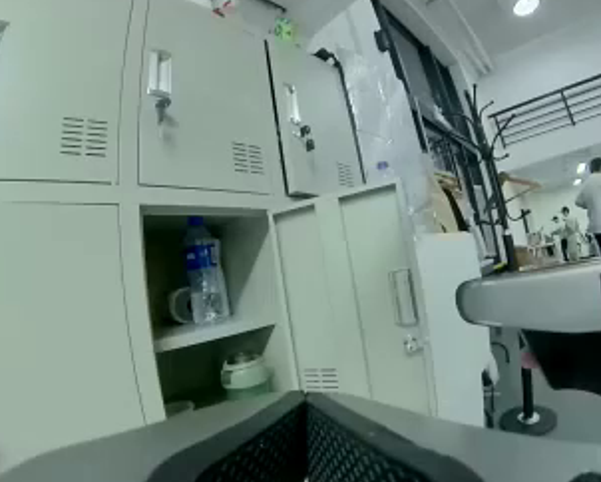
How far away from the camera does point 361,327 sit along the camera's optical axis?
1.629ft

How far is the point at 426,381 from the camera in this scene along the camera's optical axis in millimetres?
443

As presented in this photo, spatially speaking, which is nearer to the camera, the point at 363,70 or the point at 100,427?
the point at 100,427

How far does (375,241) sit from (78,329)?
459 millimetres

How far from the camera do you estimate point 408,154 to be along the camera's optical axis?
1.062 meters

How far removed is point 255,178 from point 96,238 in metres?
0.305

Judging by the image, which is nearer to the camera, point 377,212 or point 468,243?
point 377,212

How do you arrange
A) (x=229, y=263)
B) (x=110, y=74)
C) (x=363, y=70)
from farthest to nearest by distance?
(x=363, y=70) → (x=229, y=263) → (x=110, y=74)

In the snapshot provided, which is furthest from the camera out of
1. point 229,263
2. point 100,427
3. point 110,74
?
point 229,263

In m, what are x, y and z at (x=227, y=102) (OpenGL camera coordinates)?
(-0.145, 0.276, -0.560)

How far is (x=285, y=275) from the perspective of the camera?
57.5cm

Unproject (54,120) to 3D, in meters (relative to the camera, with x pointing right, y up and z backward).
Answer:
(-0.352, 0.172, -0.345)

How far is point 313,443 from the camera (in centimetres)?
9.3

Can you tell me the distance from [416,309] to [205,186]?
40.7 cm

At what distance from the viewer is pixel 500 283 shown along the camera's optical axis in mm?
110

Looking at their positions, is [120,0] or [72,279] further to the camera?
[120,0]

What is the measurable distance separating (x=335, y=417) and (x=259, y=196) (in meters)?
0.515

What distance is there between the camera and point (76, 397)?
12.06 inches

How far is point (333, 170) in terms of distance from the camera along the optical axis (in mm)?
711

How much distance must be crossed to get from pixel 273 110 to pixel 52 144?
1.455 ft

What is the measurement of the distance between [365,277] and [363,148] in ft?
1.582

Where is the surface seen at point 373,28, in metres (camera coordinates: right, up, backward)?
(0.623, 1.850, -2.256)

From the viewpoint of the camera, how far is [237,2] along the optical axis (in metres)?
0.696
